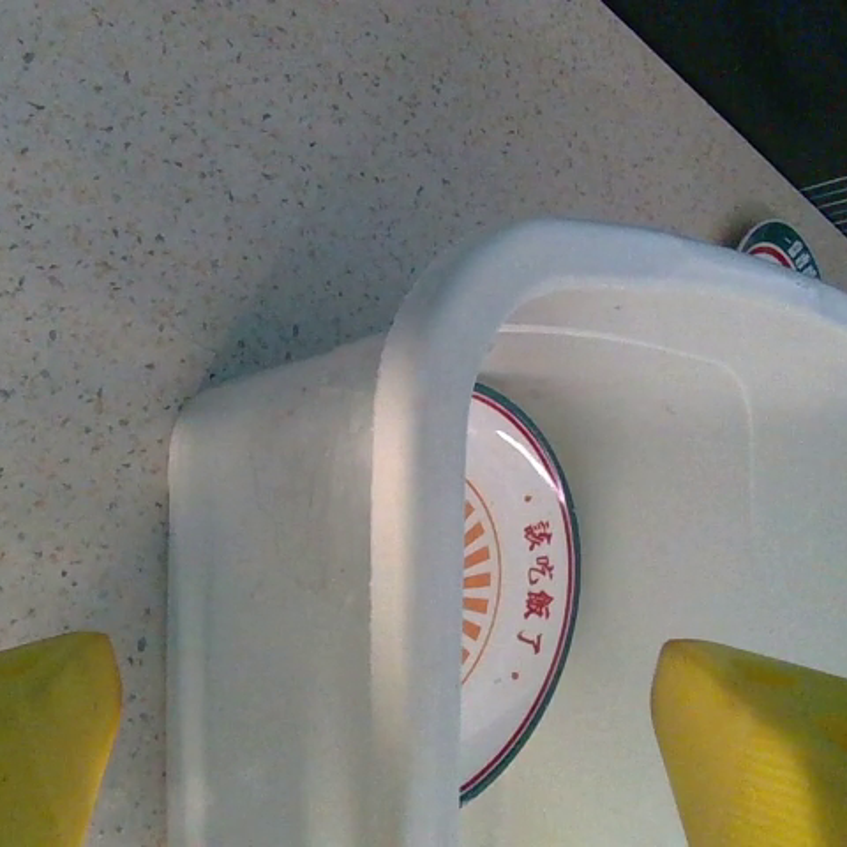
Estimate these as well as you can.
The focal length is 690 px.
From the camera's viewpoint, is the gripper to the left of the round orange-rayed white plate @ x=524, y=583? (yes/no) yes
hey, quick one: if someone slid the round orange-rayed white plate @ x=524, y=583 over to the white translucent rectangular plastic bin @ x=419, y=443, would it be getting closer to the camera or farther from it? closer
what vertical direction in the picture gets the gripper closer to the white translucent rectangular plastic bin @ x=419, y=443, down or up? up
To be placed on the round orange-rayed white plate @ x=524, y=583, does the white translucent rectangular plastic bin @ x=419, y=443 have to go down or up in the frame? down
